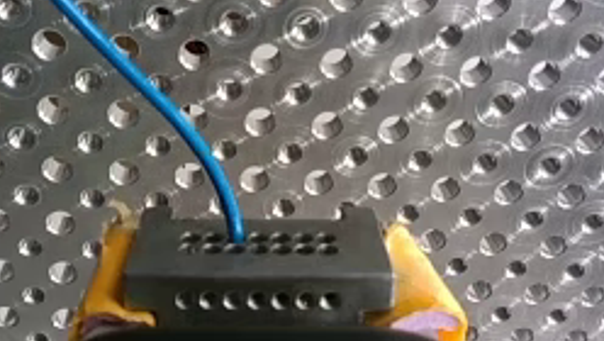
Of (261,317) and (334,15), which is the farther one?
(334,15)

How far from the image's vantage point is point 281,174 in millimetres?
225

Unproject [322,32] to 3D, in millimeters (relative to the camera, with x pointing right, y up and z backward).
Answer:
(6, 38, -203)

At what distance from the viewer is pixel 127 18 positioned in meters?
0.195

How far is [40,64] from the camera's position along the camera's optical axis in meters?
0.199

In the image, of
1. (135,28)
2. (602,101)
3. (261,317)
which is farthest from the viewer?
(602,101)

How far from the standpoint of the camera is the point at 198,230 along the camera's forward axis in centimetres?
11.9

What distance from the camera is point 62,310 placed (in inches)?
9.68

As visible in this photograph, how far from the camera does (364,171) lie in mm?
228

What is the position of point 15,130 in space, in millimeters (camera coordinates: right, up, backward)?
(-84, 12, -211)

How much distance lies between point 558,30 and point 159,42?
111mm

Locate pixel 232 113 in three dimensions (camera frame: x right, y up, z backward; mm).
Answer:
(-20, 17, -213)

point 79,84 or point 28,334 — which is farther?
point 28,334

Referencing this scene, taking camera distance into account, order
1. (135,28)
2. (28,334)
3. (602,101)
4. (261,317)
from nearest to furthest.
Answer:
(261,317) → (135,28) → (602,101) → (28,334)

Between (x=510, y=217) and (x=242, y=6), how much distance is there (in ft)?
0.366

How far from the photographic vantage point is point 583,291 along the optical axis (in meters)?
0.261

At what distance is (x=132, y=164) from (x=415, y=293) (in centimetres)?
12.4

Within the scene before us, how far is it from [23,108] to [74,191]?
0.031 m

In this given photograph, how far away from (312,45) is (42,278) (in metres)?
0.118

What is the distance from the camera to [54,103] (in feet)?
0.680

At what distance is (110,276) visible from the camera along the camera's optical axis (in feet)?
0.384

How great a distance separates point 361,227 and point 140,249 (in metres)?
0.036

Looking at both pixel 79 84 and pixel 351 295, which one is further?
pixel 79 84
